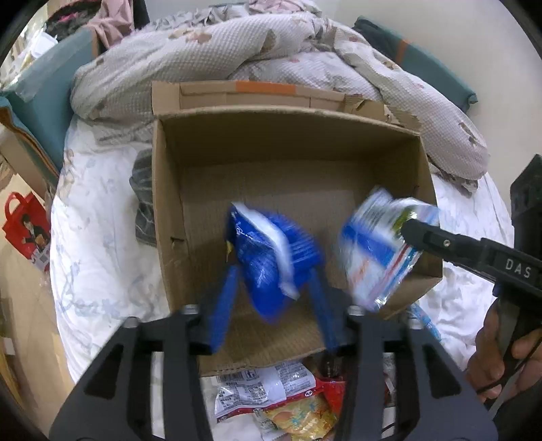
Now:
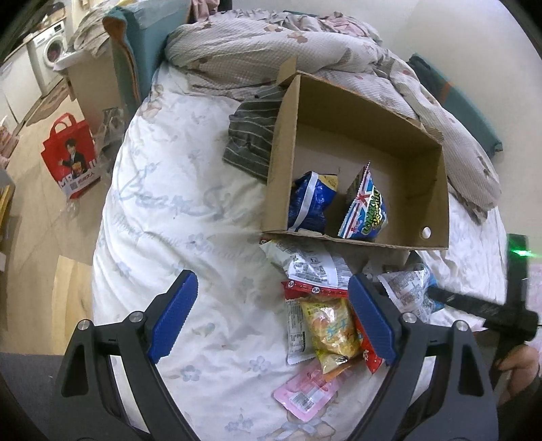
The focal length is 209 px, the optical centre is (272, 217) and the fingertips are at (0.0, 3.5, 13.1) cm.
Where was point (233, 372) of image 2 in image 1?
out of view
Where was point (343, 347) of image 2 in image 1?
[313, 431]
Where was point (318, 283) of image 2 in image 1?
[258, 405]
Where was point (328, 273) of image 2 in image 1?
[269, 391]
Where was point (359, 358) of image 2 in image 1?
[334, 428]
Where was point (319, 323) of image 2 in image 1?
[280, 417]
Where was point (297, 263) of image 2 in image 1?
[225, 397]
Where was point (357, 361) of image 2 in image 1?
[331, 431]
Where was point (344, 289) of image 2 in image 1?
[297, 393]
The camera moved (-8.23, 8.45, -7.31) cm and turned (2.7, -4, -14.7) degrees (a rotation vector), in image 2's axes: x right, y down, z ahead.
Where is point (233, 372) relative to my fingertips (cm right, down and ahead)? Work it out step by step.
Same point in image 1: out of view, so can't triangulate
Depth by eye ≈ 18.1 cm
Right of the camera ≈ -4.3 cm
Down from the camera ≈ 17.0 cm
Offset = (right, down, depth) - fingertips = (-4.3, 17.0, 18.1) - (0.0, 3.5, 13.1) = (-4.3, 13.5, 5.0) cm
Between the fingers? no
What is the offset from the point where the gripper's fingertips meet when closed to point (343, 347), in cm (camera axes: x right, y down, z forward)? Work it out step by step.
Same point in image 1: (313, 431)
Lens distortion: too large to triangulate
Depth by eye ≈ 18.5 cm
Right of the camera ≈ 7.7 cm
Down from the camera ≈ 14.0 cm
Offset = (right, down, depth) - fingertips = (7.7, 14.0, 18.5) - (0.0, 3.5, 13.1) = (7.7, 10.5, 5.4) cm
Between the fingers? no
